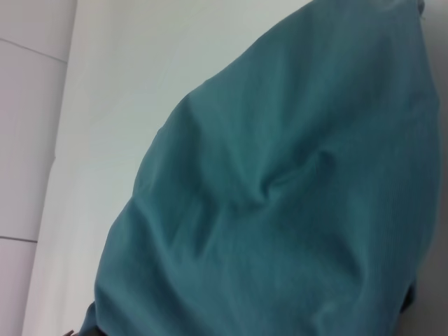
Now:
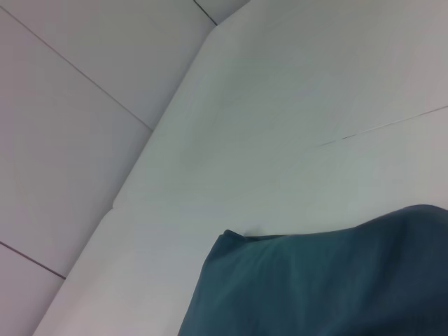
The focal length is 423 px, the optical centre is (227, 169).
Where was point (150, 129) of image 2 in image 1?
[64, 63]
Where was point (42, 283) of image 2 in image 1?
[16, 253]
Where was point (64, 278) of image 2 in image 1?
[36, 241]
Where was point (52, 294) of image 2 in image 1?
[31, 260]
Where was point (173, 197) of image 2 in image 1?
[104, 118]
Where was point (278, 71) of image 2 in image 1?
out of view
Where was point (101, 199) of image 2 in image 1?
[41, 152]
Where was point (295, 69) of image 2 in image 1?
out of view
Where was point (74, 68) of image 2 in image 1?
out of view
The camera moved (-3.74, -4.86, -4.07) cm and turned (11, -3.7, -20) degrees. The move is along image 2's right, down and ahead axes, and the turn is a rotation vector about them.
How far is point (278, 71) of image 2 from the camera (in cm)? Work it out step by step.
In image 1: out of view, so can't triangulate
Estimated depth ≈ 68.0 cm
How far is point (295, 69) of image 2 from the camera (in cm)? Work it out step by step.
In image 1: out of view, so can't triangulate
Estimated depth ≈ 63.8 cm
